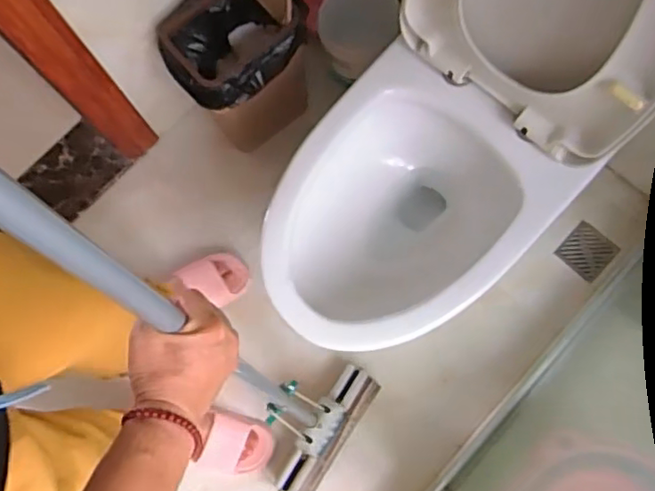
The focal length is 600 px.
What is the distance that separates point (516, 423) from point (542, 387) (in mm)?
198

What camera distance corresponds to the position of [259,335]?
1.198m

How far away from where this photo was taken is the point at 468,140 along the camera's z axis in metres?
0.979

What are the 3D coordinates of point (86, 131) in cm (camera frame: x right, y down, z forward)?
(-53.0, -25.2, 132.6)

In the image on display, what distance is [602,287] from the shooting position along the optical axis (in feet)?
4.019

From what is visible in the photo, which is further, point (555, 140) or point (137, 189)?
point (137, 189)

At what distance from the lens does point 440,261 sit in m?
1.024

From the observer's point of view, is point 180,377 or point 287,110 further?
point 287,110

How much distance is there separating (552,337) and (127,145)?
0.971m

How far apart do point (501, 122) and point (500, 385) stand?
1.751 ft

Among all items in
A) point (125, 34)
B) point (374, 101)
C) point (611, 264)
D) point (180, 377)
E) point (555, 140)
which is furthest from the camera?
point (611, 264)

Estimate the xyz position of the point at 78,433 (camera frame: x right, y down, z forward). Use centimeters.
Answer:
(-28.0, 21.2, 67.8)

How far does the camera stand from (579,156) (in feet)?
2.705

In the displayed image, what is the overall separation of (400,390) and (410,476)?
0.165m

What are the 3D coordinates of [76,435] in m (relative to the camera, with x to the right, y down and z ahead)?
(-0.280, 0.212, 0.672)

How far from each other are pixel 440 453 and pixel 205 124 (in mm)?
852

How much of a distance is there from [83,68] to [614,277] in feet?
3.568

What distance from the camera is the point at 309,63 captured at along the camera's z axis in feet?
4.160

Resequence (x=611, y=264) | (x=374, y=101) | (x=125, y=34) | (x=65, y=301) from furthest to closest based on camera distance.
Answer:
(x=611, y=264) → (x=125, y=34) → (x=374, y=101) → (x=65, y=301)

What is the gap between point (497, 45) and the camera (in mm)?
799

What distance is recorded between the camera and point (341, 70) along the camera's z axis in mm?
1264

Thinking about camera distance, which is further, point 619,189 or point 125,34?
point 619,189

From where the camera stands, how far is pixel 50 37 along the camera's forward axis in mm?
925
